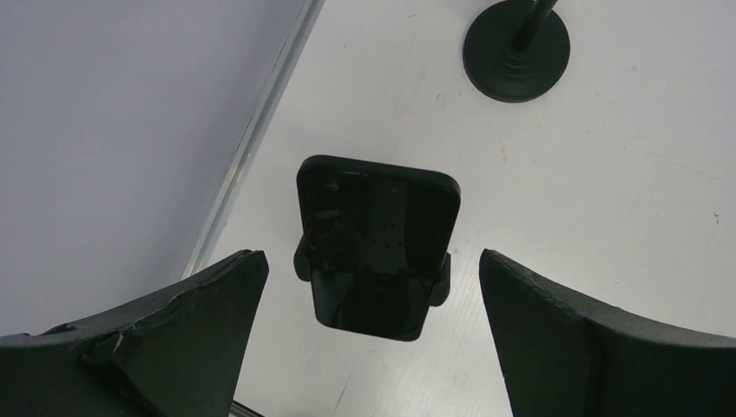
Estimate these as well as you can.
[request] Work out how far the black phone at 374,248 is from the camera's viewpoint. Measure in mm. A rough figure will do.
[reply] 188
[request] Measure the straight-line distance from the black phone at 374,248 to the surface at 548,322. Measure in mm. A rough figure will do.
[reply] 107
[request] How far does the surface at 565,309 sit from the surface at 574,56 in mm? A rough figure will do.
[reply] 431
[request] Calculate the distance from the surface at 574,248 to the surface at 95,43. Measure in mm. A rough figure will do.
[reply] 476
[request] how far is it the surface at 366,273 to the surface at 538,270
Measure in mm. A rough figure will do.
[reply] 278
[request] Farther one, the surface at 538,270 or the surface at 548,322?
[reply] surface at 538,270
[request] Need depth of the surface at 366,273 from the camera. Measure in mm. A rough figure will do.
[reply] 203
[request] Compute the depth of the surface at 95,43 in camera coordinates. Measure in mm. A rough figure will do.
[reply] 280
